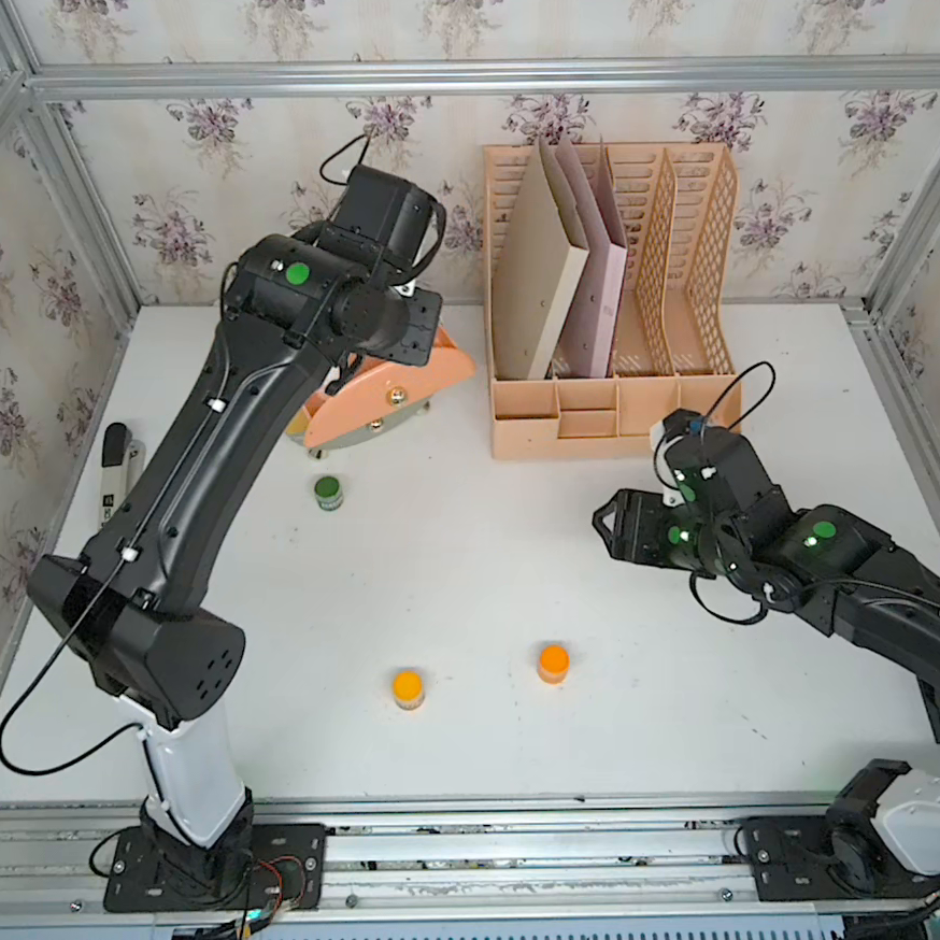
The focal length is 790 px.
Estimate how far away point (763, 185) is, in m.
1.130
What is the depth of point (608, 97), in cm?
102.8
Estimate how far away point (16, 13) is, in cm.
90.9
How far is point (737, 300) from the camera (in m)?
1.265
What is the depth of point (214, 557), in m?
0.481
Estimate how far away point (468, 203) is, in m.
1.145
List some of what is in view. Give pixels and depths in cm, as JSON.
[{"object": "pink paper folder", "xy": [586, 349], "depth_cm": 102.0}, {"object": "beige cardboard folder", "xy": [527, 307], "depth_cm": 105.0}]
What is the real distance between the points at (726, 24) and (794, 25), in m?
0.083
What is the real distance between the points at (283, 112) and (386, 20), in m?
0.191
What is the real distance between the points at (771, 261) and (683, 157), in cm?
25.2
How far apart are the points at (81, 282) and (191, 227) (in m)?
0.174
